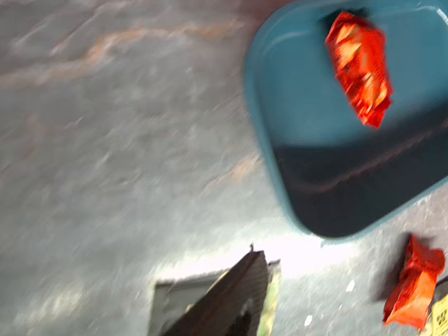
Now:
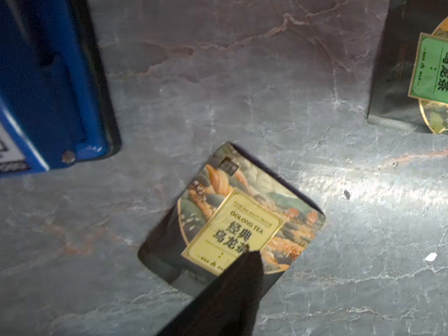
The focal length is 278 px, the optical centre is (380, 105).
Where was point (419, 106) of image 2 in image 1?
out of view
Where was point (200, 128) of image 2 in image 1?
out of view
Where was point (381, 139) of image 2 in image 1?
out of view
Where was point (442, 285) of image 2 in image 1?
out of view
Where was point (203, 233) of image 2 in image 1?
out of view
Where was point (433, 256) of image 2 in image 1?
out of view
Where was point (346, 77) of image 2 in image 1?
out of view
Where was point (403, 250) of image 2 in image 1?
out of view
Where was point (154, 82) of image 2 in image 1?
out of view
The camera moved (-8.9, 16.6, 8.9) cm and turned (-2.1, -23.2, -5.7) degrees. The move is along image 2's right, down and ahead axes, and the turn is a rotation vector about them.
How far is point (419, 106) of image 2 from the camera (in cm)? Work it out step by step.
Same point in image 1: out of view, so can't triangulate
Depth ≈ 17.5 cm
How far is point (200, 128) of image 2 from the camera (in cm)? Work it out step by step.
Same point in image 1: out of view, so can't triangulate
Depth ≈ 16.4 cm
